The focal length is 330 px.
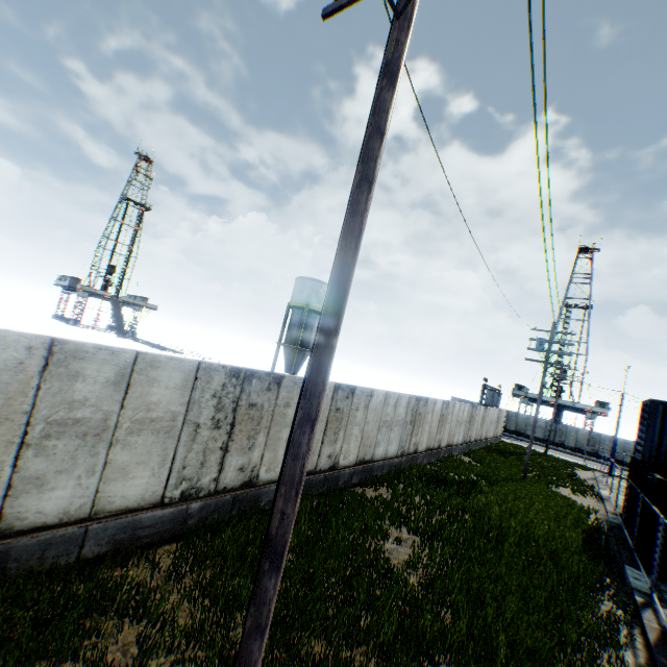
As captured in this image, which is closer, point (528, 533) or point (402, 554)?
point (402, 554)

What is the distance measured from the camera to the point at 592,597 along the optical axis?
866 cm

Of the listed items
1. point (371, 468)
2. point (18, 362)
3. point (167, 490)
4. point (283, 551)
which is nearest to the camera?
point (283, 551)

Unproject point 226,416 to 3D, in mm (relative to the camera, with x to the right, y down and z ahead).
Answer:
(-2430, 1885, 7586)

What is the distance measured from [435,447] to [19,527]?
60.3 ft

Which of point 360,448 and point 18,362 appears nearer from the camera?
point 18,362

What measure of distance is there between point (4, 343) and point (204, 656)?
5.14 m

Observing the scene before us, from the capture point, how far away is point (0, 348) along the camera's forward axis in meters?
4.52

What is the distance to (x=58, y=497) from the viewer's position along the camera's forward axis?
17.3ft

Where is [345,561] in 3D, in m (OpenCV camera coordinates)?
(0.25, 4.84, 7.09)

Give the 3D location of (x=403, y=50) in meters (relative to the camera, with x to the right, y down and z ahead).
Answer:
(0.71, -2.84, 3.35)

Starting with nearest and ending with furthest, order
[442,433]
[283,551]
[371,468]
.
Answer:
[283,551], [371,468], [442,433]

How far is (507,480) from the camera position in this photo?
18516 mm

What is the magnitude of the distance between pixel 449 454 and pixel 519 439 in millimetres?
32133

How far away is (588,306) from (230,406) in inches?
2733

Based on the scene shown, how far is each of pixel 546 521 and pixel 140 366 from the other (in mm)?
15025

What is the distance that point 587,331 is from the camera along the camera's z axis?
189 ft

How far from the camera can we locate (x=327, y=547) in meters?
7.97

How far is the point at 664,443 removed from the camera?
14406mm

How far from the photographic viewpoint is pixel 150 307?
66.9 meters

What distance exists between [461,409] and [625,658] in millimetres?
16621

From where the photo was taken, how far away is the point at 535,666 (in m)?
5.29

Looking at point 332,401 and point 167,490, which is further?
point 332,401
